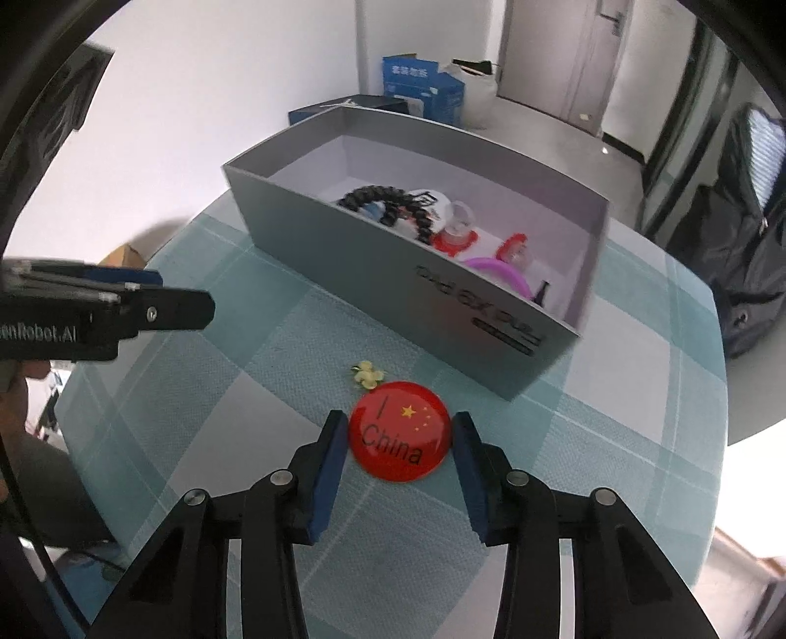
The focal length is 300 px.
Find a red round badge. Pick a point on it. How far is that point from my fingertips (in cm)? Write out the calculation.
Where the fingertips would meet: pixel (403, 423), depth ~ 12.9 cm
Red round badge: pixel (399, 426), depth ~ 11.1 cm
Forward = object depth - fingertip depth = 11.1 - 12.9 = -1.8 cm
Right of the fingertips ~ -0.2 cm
Down from the fingertips ~ -0.4 cm
Straight-line distance = sqrt(forward**2 + right**2 + down**2) = sqrt((-1.8)**2 + (-0.2)**2 + (-0.4)**2) = 1.9 cm
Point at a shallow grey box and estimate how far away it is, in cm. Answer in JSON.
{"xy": [484, 329], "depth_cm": 10.0}
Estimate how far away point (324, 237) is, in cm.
11.6
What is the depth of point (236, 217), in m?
0.18
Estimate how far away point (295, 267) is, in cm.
15.3
